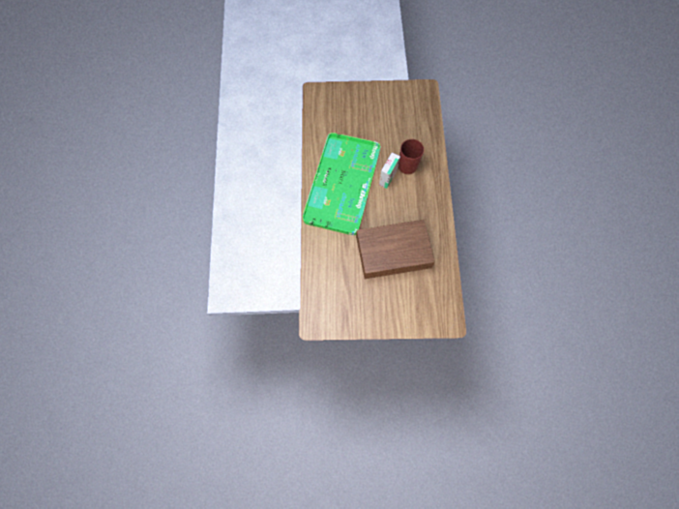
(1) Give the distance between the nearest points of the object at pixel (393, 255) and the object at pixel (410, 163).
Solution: about 13.7 cm
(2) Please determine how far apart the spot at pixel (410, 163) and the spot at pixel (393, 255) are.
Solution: about 22.8 cm
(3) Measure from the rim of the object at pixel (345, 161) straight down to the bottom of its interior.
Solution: about 1.6 cm
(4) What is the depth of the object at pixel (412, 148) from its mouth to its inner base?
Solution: about 7.4 cm
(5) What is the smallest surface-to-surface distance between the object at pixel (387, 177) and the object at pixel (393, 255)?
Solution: about 11.0 cm
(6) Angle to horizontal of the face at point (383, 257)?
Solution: about 0 degrees
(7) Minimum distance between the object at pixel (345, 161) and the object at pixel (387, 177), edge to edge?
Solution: about 1.9 cm
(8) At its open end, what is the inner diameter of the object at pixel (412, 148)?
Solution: about 5.2 cm
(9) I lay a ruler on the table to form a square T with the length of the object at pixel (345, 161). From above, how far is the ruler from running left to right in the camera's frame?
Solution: about 15 degrees
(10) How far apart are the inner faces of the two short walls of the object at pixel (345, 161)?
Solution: about 24.6 cm
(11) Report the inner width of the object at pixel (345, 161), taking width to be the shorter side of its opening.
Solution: about 13.0 cm
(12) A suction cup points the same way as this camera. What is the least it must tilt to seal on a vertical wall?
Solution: about 70 degrees
